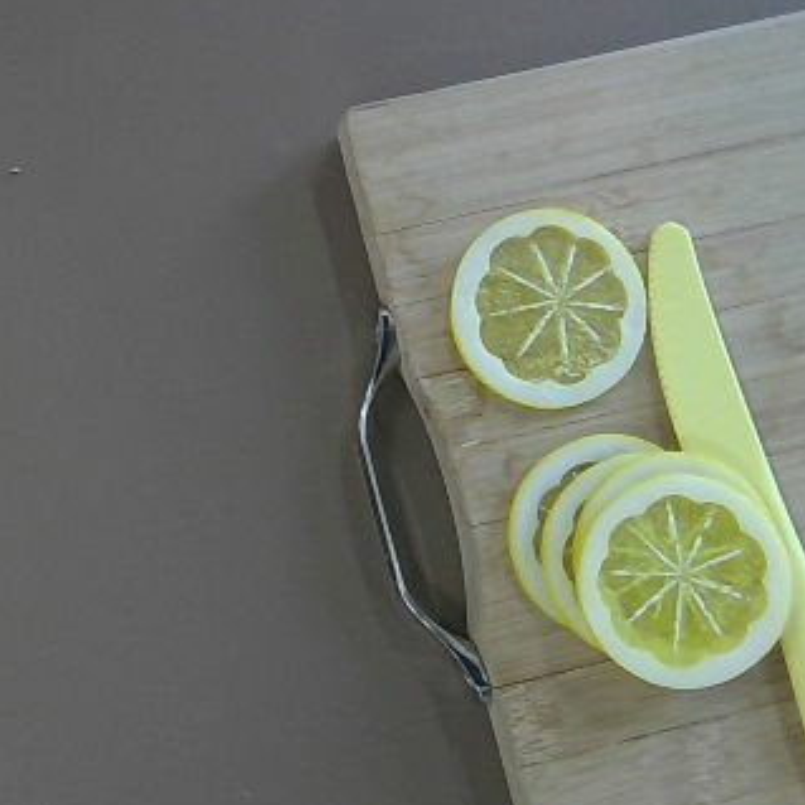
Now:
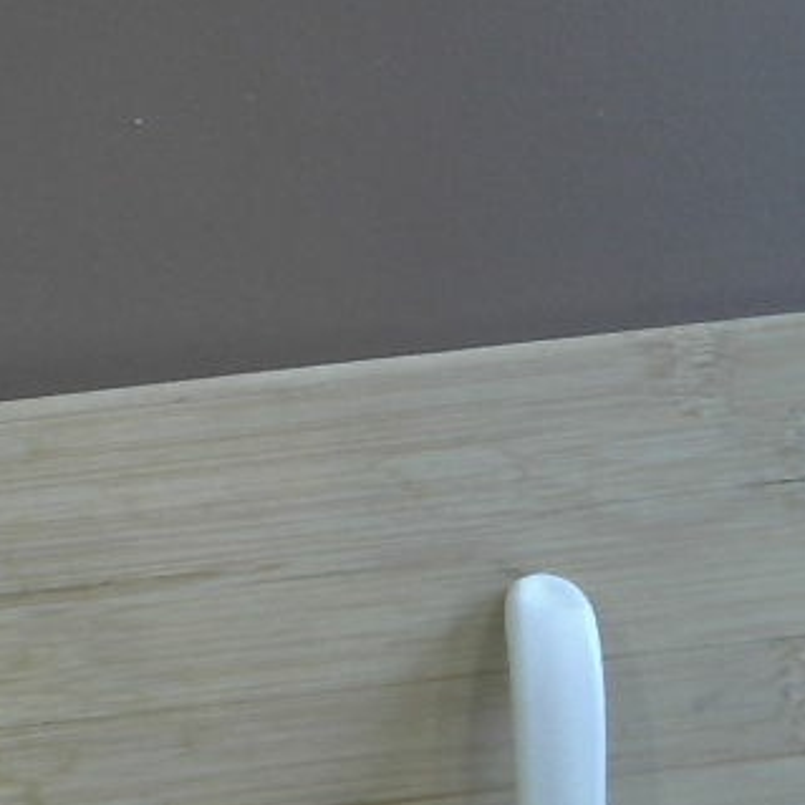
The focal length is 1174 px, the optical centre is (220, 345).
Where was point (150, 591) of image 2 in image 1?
[787, 142]
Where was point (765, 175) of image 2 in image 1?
out of view
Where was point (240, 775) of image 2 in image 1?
out of view
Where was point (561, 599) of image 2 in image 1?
out of view
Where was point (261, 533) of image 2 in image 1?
out of view
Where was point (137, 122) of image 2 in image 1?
out of view
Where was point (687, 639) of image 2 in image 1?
out of view
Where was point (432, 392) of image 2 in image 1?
out of view
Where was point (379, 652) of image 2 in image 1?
out of view
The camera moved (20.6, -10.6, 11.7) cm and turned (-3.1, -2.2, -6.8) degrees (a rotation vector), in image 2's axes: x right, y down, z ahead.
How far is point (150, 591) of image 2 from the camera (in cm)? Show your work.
Match in image 1: (787, 142)
Lens distortion: small
With the camera's turn undone = (787, 142) rotated by (3.1, 2.2, 6.8) degrees = (874, 145)
Parallax in x = 874 - 150 = 724 px
Pixels from centre = 874 - 220 = 654 px
Depth = (focal length × move right - pixels from centre × move ahead) / parallax = (1174 × 20.6 - 654 × 11.7) / 724 = (24184.4 - 7651.8) / 724 = 16532.6 / 724 = 22.8 cm
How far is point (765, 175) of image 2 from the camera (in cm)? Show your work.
Match in image 1: out of view, so can't triangulate
Estimated depth ≈ 25.8 cm
